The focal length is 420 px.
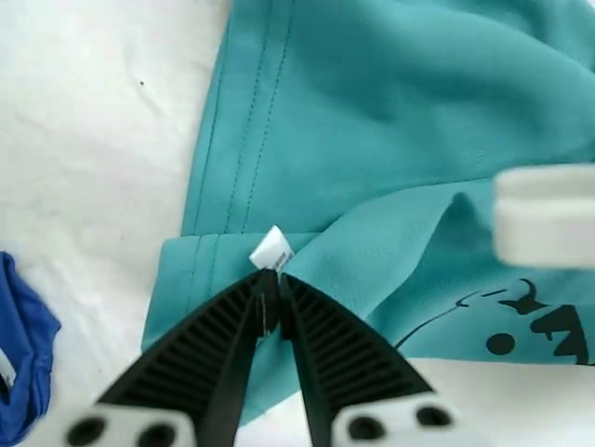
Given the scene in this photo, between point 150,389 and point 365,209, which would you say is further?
point 365,209

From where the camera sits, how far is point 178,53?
0.502 ft

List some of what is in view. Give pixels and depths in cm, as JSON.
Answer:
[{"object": "white label", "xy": [271, 250], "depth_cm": 16.8}]

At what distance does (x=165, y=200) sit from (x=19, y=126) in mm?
62

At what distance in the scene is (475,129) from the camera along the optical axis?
0.154 meters

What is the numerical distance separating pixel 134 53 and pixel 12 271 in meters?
0.105

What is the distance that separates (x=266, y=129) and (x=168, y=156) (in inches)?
1.59

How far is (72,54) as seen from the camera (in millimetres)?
154

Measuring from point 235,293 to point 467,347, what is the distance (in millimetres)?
114

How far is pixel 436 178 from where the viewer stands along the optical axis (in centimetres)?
15.9

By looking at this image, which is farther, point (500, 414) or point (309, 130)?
point (500, 414)

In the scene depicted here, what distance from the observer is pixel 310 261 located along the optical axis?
156 millimetres

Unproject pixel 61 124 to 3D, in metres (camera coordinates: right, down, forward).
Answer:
(-0.091, -0.038, 0.163)

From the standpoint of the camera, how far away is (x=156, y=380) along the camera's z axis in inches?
3.39

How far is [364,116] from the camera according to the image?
15.7cm

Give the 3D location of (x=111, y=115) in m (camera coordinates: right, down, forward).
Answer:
(-0.071, -0.041, 0.161)

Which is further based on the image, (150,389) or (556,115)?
(556,115)

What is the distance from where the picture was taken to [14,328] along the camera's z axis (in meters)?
0.179
